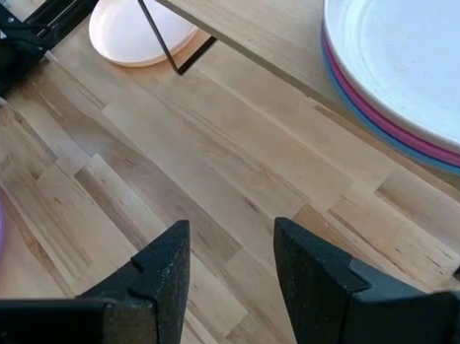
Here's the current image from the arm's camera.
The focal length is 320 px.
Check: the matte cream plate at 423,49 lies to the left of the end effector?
No.
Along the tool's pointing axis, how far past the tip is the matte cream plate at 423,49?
Around 0.113 metres.
